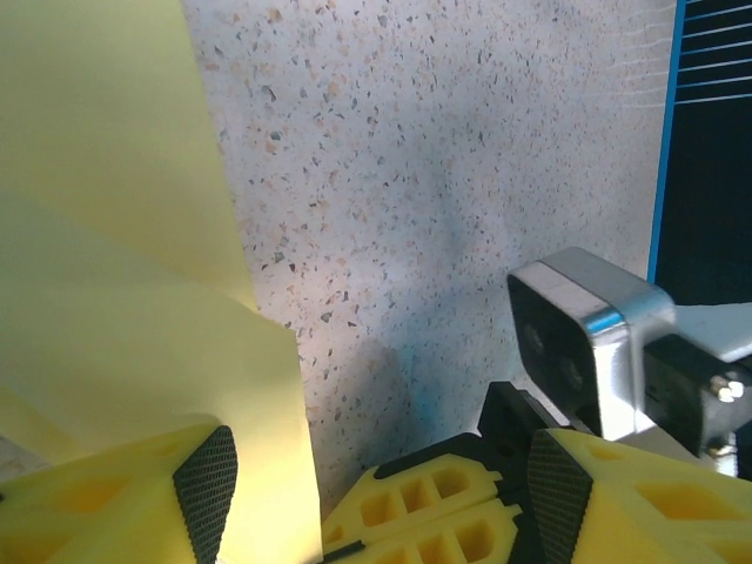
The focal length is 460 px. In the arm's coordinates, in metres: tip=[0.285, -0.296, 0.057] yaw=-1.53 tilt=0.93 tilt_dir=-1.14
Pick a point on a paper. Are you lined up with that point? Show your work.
Paper: at (107, 295)
Spot straight below the gripper: (258, 396)
Error right in the image ≈ -0.036 m
Error up in the image ≈ 0.032 m
Image right, in the arm's axes = (cos(yaw), sin(yaw)) = (cos(-1.53), sin(-1.53)) = (0.041, -0.999)
Image up, in the arm's axes = (-sin(yaw), cos(yaw)) = (0.999, 0.041)
Move = error right · image right + error up · image up = -0.036 · (0.041, -0.999) + 0.032 · (0.999, 0.041) = (0.030, 0.037) m
Goal = tip + move = (0.285, -0.296) + (0.030, 0.037) = (0.315, -0.259) m
Length of the move = √(0.030² + 0.037²) = 0.048 m
Lined up (within 0.02 m)? 0.048 ≥ 0.02, so no
